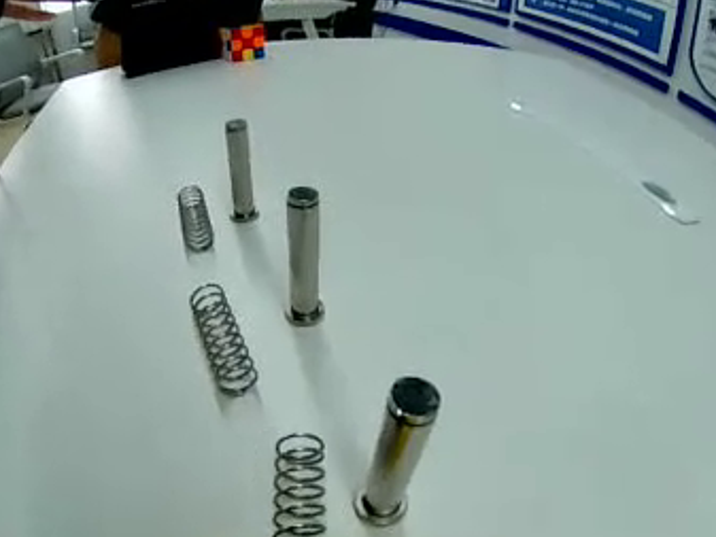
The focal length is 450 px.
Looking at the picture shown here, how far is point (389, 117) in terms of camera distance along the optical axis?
1.347ft

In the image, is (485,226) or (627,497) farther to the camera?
(485,226)

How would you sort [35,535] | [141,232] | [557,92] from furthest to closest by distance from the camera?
[557,92] > [141,232] > [35,535]

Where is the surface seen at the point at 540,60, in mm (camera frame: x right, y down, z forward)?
(454, -523, 957)

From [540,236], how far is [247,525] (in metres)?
0.230

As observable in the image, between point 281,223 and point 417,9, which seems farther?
point 417,9

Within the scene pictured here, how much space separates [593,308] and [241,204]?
19.7 cm

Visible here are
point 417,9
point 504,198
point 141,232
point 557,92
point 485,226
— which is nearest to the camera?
point 141,232

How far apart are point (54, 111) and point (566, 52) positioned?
263.0 centimetres

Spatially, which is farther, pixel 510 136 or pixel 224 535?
pixel 510 136

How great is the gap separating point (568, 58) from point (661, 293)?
2.602 metres

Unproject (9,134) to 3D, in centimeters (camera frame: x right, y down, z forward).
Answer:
(-282.7, -129.5, 283.3)

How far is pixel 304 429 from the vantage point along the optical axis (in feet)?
0.476

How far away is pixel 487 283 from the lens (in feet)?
0.718

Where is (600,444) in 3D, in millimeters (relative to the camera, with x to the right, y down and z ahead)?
(98, 64, 148)

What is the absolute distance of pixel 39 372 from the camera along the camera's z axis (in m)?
0.151

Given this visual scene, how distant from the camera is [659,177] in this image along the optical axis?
41.0 cm

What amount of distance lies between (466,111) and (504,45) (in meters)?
2.777

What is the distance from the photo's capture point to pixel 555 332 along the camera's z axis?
0.196 meters

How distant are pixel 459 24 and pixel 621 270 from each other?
11.272 feet

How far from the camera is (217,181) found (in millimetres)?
287

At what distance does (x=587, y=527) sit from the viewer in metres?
0.121

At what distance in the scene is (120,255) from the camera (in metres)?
0.217
